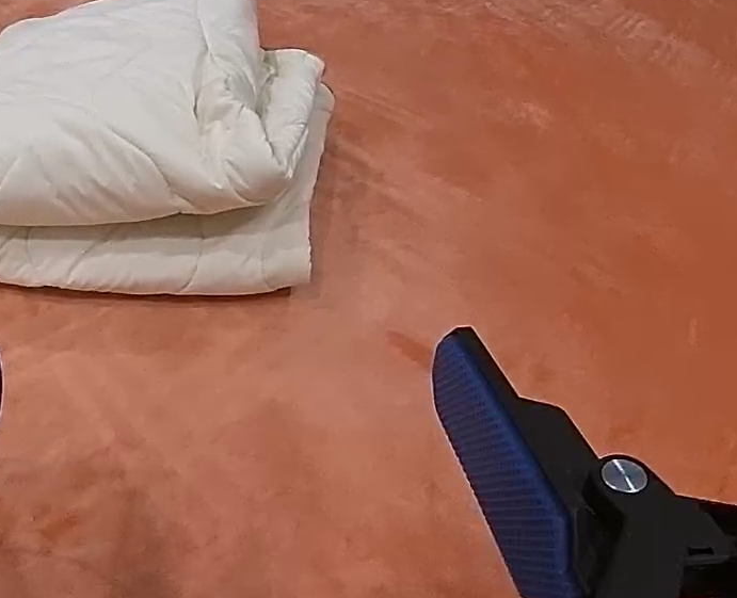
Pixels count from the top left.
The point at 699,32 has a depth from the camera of 0.907 m.
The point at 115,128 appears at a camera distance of 0.322 m.
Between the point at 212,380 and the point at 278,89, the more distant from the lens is the point at 278,89.
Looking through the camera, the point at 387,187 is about 0.486 m away.
